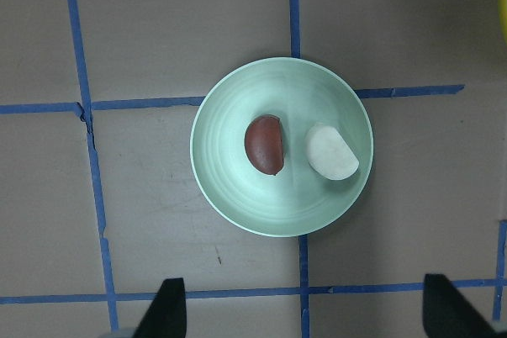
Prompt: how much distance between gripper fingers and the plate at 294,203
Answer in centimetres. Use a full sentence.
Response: Measured from the fingertips, the plate at 294,203 is 29.5 cm away.

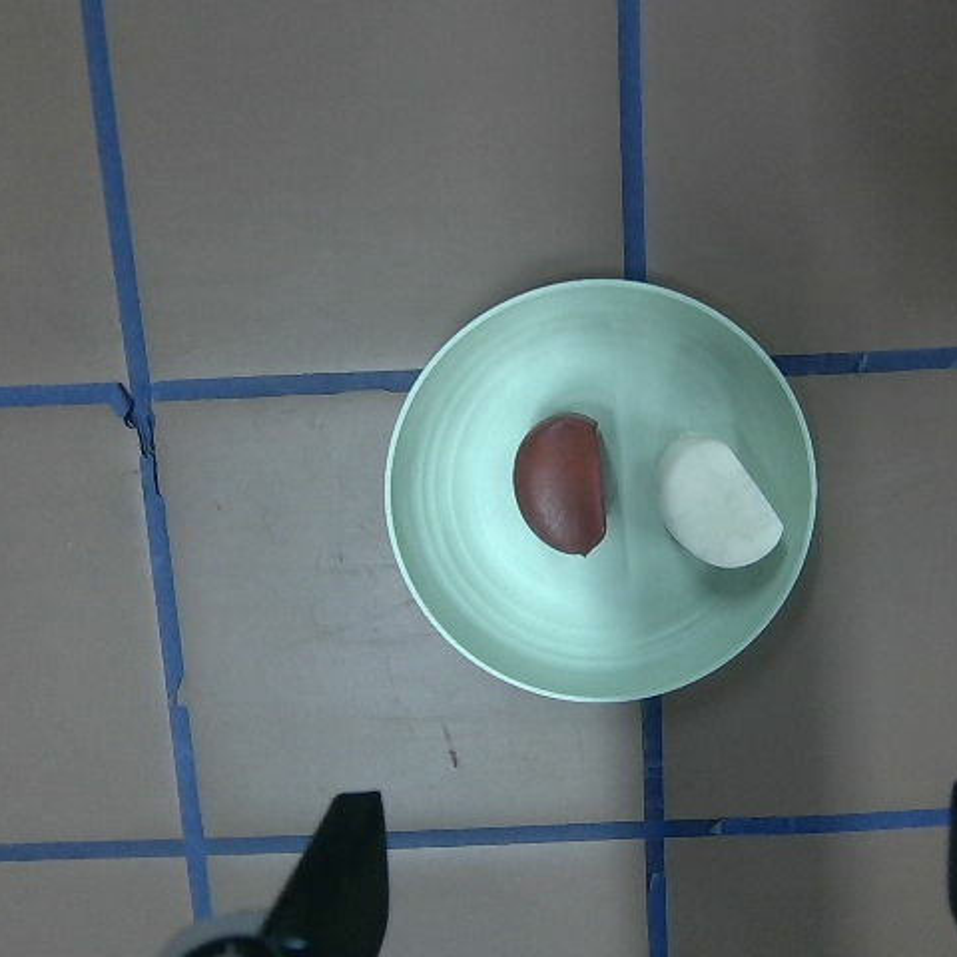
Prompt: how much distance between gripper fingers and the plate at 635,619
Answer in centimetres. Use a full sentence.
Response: Measured from the fingertips, the plate at 635,619 is 29.8 cm away.

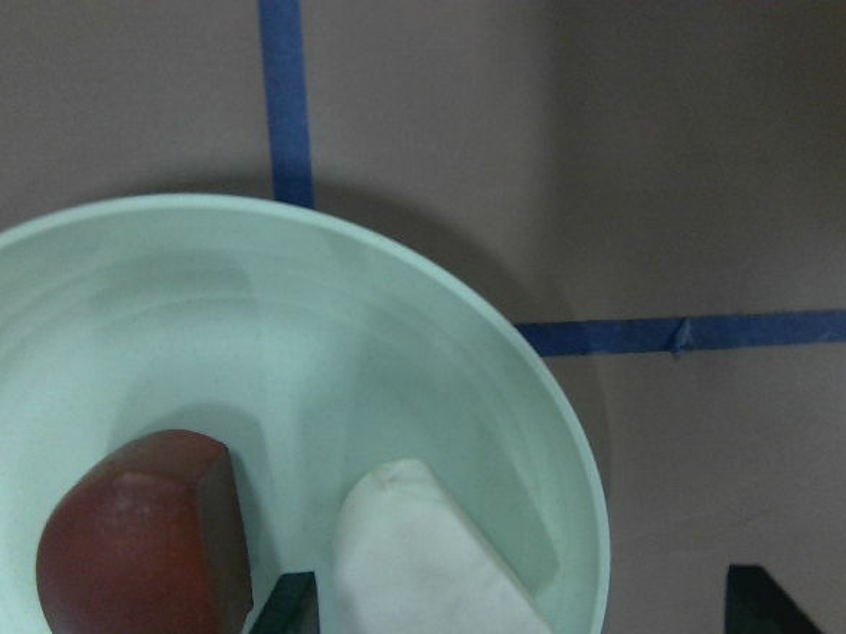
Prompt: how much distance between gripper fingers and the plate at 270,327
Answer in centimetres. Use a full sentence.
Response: Measured from the fingertips, the plate at 270,327 is 9.0 cm away.

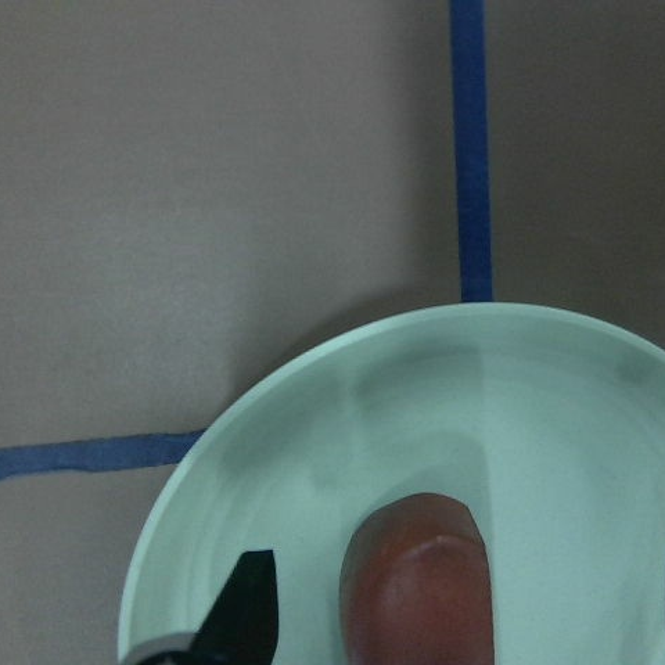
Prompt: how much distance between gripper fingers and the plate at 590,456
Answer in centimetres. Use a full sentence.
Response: Measured from the fingertips, the plate at 590,456 is 6.5 cm away.

